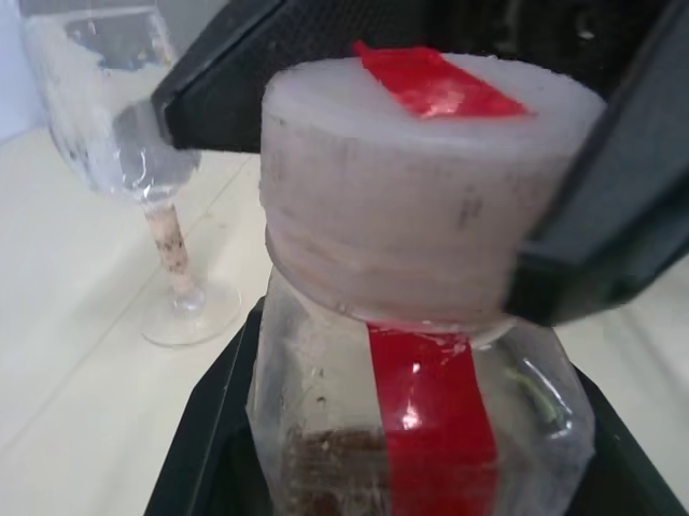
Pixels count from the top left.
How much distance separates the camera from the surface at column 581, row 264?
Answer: Approx. 4.6 centimeters
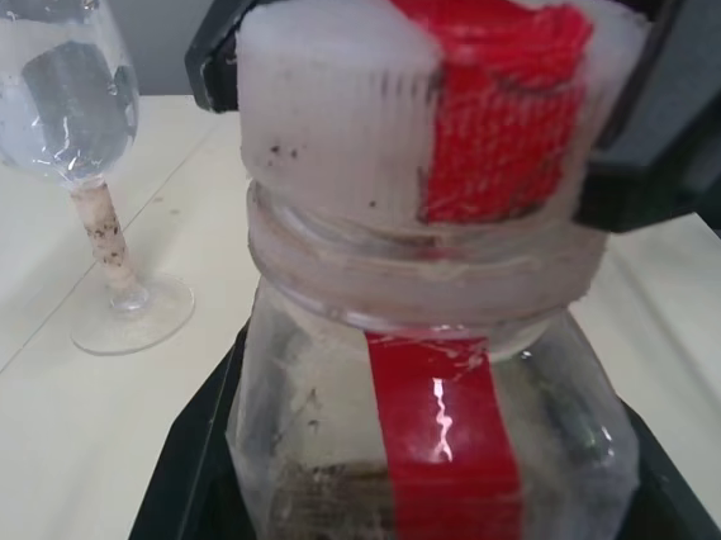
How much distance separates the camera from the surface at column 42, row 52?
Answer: Approx. 19.0 centimeters
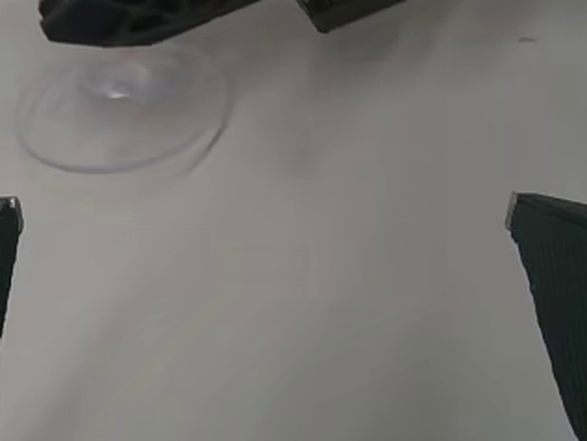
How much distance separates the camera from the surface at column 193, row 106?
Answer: Approx. 22.7 centimeters
